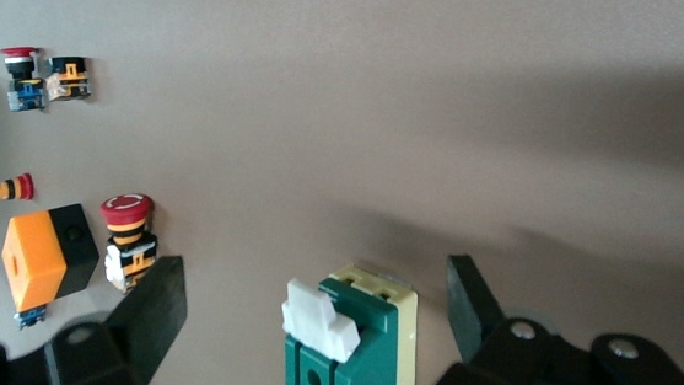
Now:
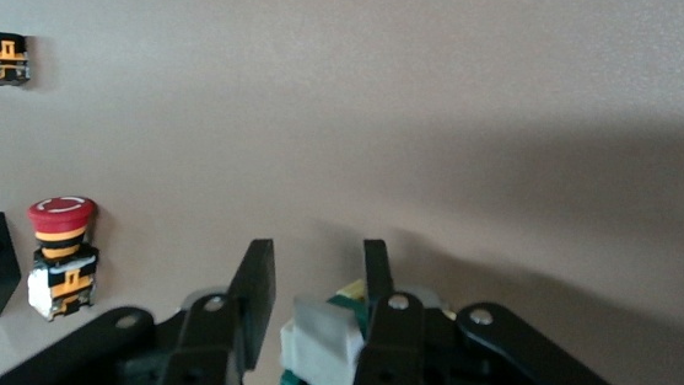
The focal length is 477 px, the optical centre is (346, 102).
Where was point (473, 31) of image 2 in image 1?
[419, 76]
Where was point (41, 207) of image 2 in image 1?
[109, 204]
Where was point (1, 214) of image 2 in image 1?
[79, 205]
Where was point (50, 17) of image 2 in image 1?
[102, 43]
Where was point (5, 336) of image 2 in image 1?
[91, 303]
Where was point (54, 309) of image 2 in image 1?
[127, 284]
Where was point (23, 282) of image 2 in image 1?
[101, 261]
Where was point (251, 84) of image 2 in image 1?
[262, 108]
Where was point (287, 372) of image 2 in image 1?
[289, 335]
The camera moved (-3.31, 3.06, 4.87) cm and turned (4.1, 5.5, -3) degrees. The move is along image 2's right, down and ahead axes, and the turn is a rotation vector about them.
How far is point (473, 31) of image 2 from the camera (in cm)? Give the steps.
Match in image 1: (419, 76)
Lens distortion: small
With the camera's turn undone = (419, 76) rotated by (-4.1, -5.5, 3) degrees = (373, 113)
Parallax in x = 373 - 473 = -100 px
Pixels from centre = 373 - 346 = 27 px
Depth = (focal length * move right - pixels from centre * move ahead) / parallax = (477 * (-3.31) - 27 * 4.87) / (-100) = (-1578.87 - 131.49) / (-100) = -1710.36 / (-100) = 17.1 cm
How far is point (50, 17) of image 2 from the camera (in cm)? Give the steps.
Match in image 1: (102, 43)
Lens distortion: small
With the camera's turn undone = (102, 43) rotated by (-4.1, -5.5, 3) degrees = (46, 61)
Parallax in y = 61 - 17 = 44 px
Pixels from centre = 61 - 102 = -41 px
Depth = (focal length * move down - pixels from centre * move ahead) / parallax = (477 * 3.06 - (-41) * 4.87) / 44 = (1459.62 - (-199.67)) / 44 = 1659.29 / 44 = 37.7 cm
